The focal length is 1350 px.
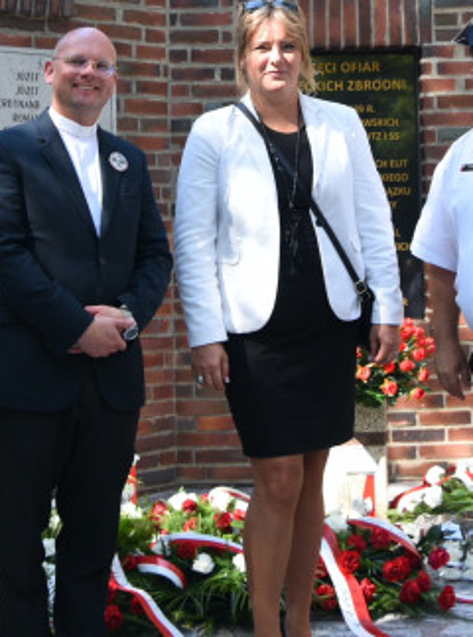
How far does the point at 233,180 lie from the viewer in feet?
11.9

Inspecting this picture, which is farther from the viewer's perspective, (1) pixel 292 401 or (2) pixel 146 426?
(2) pixel 146 426

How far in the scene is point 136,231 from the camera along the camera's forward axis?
3672 millimetres

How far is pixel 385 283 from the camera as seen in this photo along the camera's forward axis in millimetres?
3746

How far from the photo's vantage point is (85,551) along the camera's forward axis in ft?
11.9

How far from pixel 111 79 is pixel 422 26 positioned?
3.29 metres

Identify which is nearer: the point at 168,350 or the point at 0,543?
the point at 0,543

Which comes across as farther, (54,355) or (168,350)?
(168,350)

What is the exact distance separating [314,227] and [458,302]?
0.50 metres

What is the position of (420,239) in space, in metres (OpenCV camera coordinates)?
(0.53, -0.23, 3.90)

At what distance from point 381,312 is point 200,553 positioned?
1367mm

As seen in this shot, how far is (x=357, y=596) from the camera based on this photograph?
14.8 feet

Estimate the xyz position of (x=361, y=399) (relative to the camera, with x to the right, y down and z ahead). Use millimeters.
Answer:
(574, 368, 6249)

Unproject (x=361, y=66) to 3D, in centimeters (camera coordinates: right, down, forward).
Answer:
(62, -124, 660)

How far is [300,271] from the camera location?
3.61 m

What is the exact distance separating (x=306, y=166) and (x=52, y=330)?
34.1 inches

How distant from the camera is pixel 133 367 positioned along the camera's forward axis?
3611 millimetres

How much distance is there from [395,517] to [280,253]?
2.60 m

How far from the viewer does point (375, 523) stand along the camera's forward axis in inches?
194

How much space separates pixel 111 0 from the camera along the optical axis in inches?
244

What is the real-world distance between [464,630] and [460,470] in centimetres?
207
